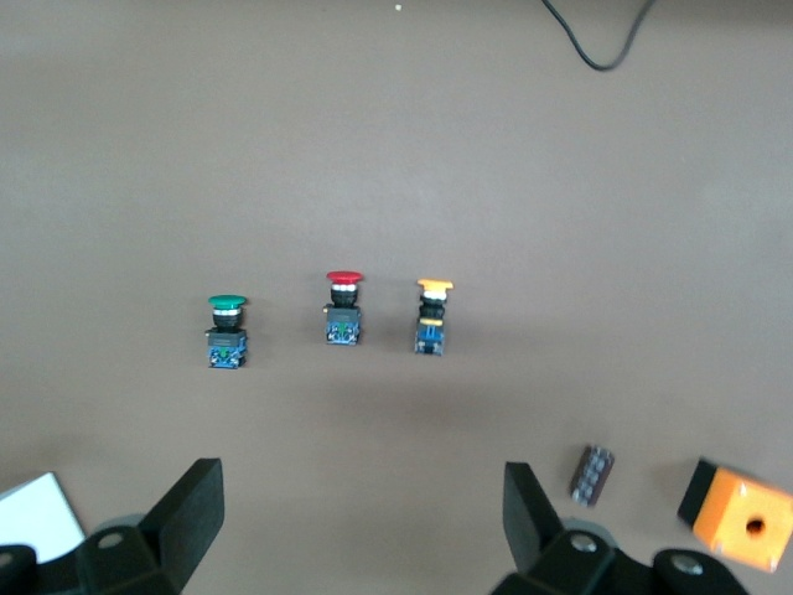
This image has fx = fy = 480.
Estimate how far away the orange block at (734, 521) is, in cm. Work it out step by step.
Real span ≈ 8.6 cm
Opposite edges: (721, 554), (752, 479)
Span in the image = sqrt((752 - 721)^2 + (554 - 479)^2) = 81 px
Depth = focal length * real span / span in the image = 480 * 8.6 / 81 = 51.0 cm
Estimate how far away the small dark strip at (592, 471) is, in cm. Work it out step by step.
Real span ≈ 6.7 cm
Opposite edges: (579, 503), (602, 448)
Span in the image = sqrt((602 - 579)^2 + (503 - 448)^2) = 60 px
Depth = focal length * real span / span in the image = 480 * 6.7 / 60 = 53.6 cm
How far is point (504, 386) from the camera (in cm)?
55.0
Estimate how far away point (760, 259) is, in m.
0.532
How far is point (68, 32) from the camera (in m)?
0.521
